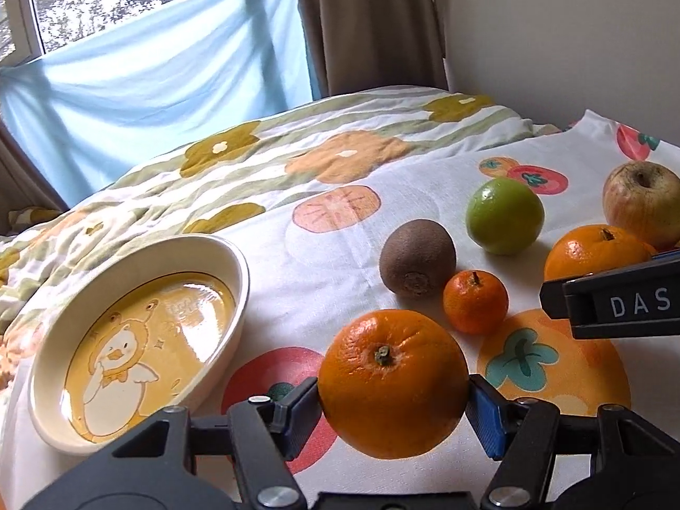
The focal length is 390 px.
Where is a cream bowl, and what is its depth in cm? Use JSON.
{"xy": [148, 337], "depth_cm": 24.9}
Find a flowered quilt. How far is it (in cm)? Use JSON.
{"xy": [250, 169], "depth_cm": 90.0}
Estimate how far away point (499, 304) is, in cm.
21.6
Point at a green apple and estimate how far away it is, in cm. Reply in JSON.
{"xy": [504, 219], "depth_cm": 25.0}
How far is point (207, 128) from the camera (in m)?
1.343
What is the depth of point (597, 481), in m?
0.060
